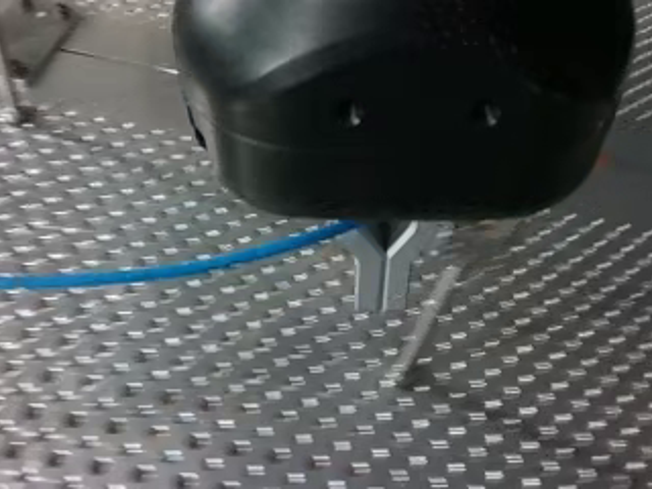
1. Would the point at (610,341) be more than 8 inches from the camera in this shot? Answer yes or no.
Yes
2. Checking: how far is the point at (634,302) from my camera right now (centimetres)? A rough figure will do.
40 centimetres
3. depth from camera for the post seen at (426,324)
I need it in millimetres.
306 millimetres
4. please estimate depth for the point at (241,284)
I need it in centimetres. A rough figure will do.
37 centimetres
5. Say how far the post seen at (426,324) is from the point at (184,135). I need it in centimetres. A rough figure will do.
23 centimetres
